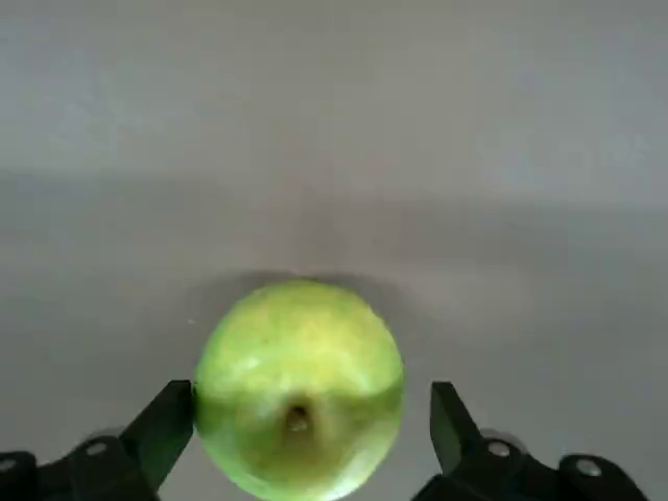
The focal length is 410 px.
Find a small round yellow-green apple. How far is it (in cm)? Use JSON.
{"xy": [300, 376], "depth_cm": 12.8}
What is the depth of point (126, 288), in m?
0.182
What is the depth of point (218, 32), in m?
0.162
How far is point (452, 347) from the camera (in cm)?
19.6
